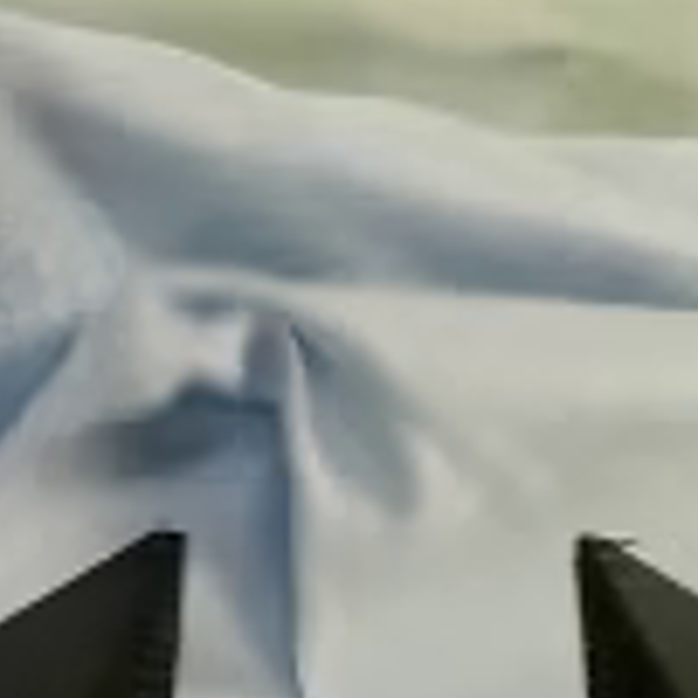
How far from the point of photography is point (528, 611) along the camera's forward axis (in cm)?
28.0

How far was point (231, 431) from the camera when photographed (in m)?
0.232

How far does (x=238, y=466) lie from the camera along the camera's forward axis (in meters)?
0.234

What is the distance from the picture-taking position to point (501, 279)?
26.4 centimetres

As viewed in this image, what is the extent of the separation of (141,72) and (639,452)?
0.409ft

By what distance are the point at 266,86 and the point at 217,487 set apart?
0.056 meters

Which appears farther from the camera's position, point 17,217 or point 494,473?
point 494,473

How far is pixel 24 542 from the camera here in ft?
0.696

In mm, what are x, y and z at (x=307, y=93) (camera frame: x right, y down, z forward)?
(-6, -36, 231)

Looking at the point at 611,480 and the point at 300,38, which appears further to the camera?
the point at 611,480

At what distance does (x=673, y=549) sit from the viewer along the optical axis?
30.7cm

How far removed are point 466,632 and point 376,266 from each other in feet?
0.213

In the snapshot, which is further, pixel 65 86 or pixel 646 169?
pixel 646 169

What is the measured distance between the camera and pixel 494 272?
262 millimetres

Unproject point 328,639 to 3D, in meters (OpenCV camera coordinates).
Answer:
(-0.003, 0.044, 0.250)

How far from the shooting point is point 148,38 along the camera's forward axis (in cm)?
21.3

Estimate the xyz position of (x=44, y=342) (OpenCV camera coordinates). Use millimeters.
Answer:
(-38, -1, 211)

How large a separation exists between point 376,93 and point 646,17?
0.206 feet

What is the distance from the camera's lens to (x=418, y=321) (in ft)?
0.833

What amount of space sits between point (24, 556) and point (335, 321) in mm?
58
